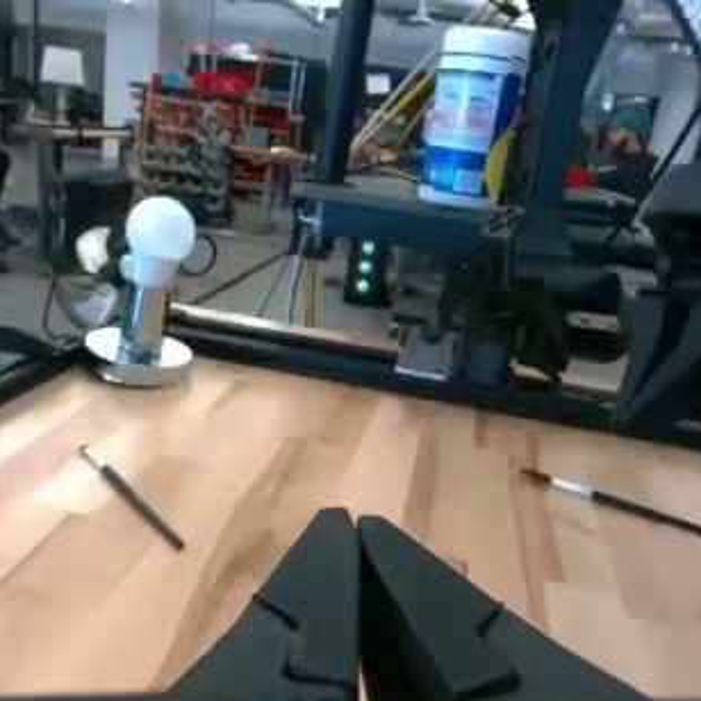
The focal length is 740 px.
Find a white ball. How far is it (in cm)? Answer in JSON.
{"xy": [160, 219], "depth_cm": 61.2}
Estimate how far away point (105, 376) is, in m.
0.64
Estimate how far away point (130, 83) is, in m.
4.44
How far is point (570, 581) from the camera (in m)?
0.43
